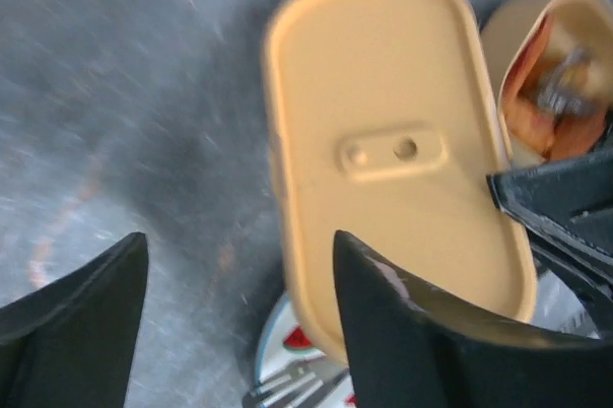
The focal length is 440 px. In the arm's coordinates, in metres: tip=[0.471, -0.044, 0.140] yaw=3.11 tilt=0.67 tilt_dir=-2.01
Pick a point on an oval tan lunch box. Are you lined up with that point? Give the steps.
Oval tan lunch box: pixel (588, 24)
Where the gripper would land if lowered vertically: (178, 164)
Error right in the image ≈ 0.276 m
Error up in the image ≈ 0.081 m
Image right, in the arm's axes = (cos(yaw), sin(yaw)) = (cos(3.11), sin(3.11)) = (-1.000, 0.032)
Image up, in the arm's axes = (-sin(yaw), cos(yaw)) = (-0.032, -1.000)
Move = error right · image right + error up · image up = 0.276 · (-1.000, 0.032) + 0.081 · (-0.032, -1.000) = (-0.279, -0.072) m
Goal = tip + move = (0.471, -0.044) + (-0.279, -0.072) = (0.192, -0.116) m
Distance to move = √((-0.279)² + (-0.072)²) = 0.288 m
Lined up (within 0.02 m)? 0.288 ≥ 0.02, so no
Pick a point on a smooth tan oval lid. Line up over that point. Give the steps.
Smooth tan oval lid: pixel (388, 149)
Where the gripper would land if lowered vertically: (178, 164)
Error right in the image ≈ 0.076 m
Error up in the image ≈ 0.021 m
Image right, in the arm's axes = (cos(yaw), sin(yaw)) = (cos(3.11), sin(3.11)) = (-1.000, 0.032)
Image up, in the arm's axes = (-sin(yaw), cos(yaw)) = (-0.032, -1.000)
Move = error right · image right + error up · image up = 0.076 · (-1.000, 0.032) + 0.021 · (-0.032, -1.000) = (-0.077, -0.019) m
Goal = tip + move = (0.471, -0.044) + (-0.077, -0.019) = (0.394, -0.063) m
Distance to move = √((-0.077)² + (-0.019)²) = 0.079 m
Already lined up (within 0.02 m)? 0.079 ≥ 0.02, so no
